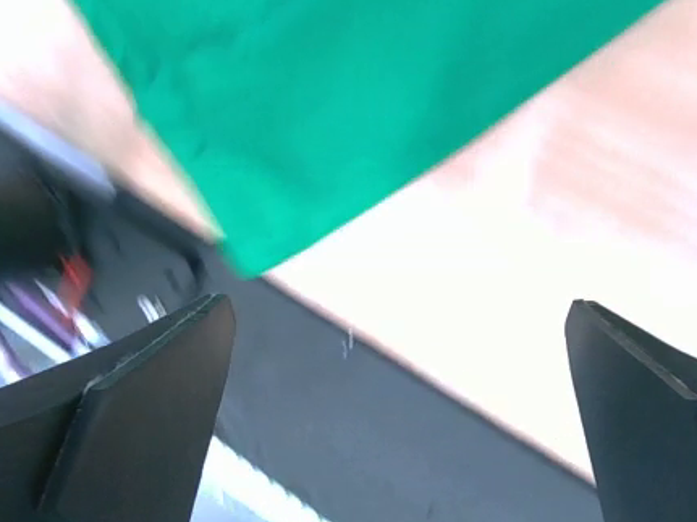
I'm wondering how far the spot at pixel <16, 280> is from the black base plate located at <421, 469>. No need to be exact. Approximately 217 mm
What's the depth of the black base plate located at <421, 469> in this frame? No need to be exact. Approximately 308 mm
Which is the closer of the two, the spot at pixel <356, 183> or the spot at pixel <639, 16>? The spot at pixel <639, 16>
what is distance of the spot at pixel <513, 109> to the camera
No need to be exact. Approximately 245 mm
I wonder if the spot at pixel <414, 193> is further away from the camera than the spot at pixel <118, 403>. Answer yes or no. Yes
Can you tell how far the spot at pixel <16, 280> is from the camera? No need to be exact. Approximately 322 mm
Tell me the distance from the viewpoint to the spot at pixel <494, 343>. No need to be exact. Approximately 277 mm
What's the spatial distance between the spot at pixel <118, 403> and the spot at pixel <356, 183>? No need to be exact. Approximately 197 mm
